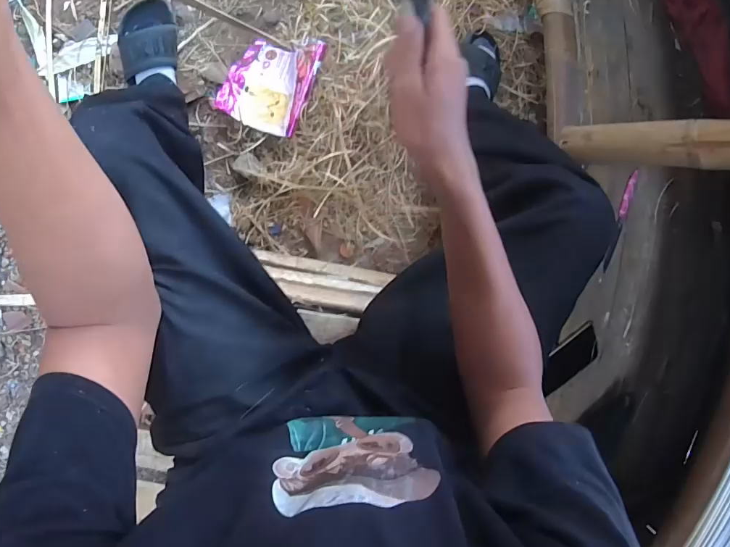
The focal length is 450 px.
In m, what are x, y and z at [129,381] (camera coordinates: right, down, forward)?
(-0.148, 0.073, 0.253)

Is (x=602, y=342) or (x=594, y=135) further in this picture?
(x=602, y=342)

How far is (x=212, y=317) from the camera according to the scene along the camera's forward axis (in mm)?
370

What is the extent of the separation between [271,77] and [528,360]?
64.9 centimetres

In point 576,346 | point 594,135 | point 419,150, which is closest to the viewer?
point 419,150

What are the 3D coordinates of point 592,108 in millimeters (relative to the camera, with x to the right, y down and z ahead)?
(408, -264, 657)

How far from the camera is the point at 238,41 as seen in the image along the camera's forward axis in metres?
0.727

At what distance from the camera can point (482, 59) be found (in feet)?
2.579

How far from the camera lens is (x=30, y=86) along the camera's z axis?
0.128 m

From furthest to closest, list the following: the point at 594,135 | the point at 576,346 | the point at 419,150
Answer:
the point at 576,346
the point at 594,135
the point at 419,150

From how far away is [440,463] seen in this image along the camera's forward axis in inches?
12.08

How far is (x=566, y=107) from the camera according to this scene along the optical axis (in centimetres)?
65.3

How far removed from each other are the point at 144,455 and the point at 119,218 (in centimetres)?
44.8

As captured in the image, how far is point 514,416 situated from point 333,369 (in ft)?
0.607

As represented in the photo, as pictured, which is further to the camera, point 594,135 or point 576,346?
point 576,346

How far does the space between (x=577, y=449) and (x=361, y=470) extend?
164 millimetres

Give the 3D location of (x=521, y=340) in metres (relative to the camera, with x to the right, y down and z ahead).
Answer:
(0.137, 0.057, 0.363)

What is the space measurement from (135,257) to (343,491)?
0.639 ft

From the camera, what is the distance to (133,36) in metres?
0.587

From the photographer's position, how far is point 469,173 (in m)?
0.343

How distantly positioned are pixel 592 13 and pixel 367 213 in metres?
0.590

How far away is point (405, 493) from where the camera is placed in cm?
26.2
